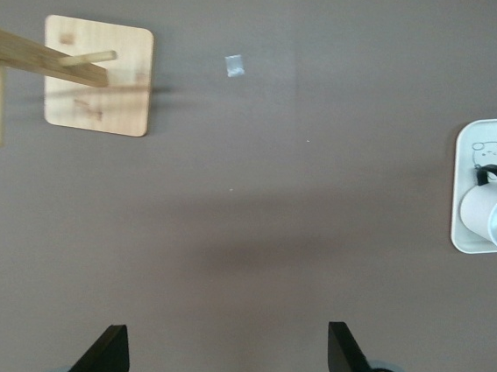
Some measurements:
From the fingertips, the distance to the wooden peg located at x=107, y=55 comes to thirty-three centimetres.
